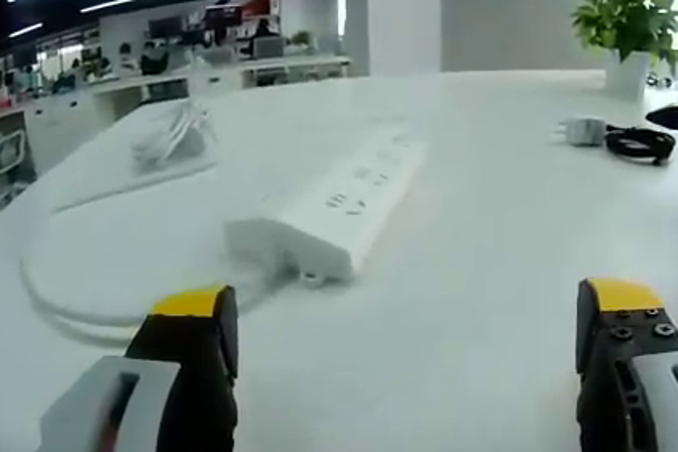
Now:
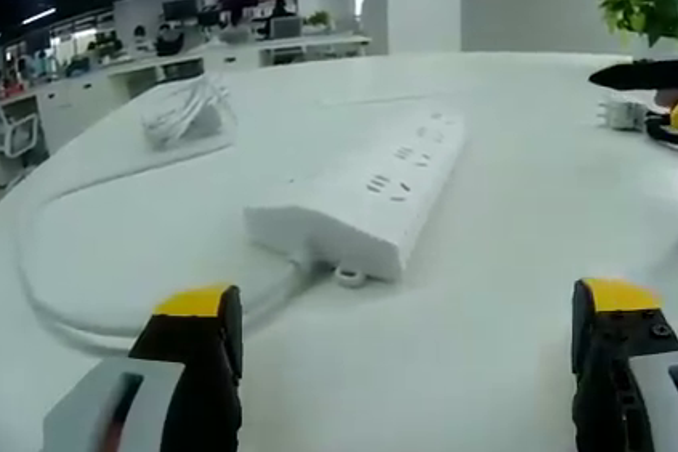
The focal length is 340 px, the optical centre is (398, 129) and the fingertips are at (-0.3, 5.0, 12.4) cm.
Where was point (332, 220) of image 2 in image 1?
[299, 232]
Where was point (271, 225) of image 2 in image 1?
[248, 236]
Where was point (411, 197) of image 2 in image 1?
[366, 212]
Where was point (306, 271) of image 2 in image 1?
[276, 275]
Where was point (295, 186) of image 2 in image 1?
[270, 203]
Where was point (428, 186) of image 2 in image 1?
[383, 202]
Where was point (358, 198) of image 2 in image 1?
[321, 212]
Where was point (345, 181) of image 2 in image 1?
[310, 198]
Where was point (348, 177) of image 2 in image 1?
[313, 194]
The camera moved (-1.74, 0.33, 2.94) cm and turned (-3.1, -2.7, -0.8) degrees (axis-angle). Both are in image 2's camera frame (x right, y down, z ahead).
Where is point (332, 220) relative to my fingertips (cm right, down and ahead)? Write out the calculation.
In image 1: (299, 232)
Lens distortion: too large to triangulate
Estimated depth: about 15.3 cm
Right of the camera: about -3.1 cm
Down from the camera: about 4.3 cm
From the fingertips = (right, down, depth) - fingertips = (-3.1, 4.3, 15.3) - (-0.3, 5.0, 12.4) = (-2.8, -0.7, 2.9) cm
Is that point where the fingertips would close? no
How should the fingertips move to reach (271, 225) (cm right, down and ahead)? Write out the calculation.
In image 1: (248, 236)
Lens distortion: too large to triangulate
Estimated depth: about 16.7 cm
Right of the camera: about -6.7 cm
Down from the camera: about 5.1 cm
From the fingertips = (right, down, depth) - fingertips = (-6.7, 5.1, 16.7) - (-0.3, 5.0, 12.4) = (-6.4, 0.1, 4.3) cm
Is that point where the fingertips would close? no
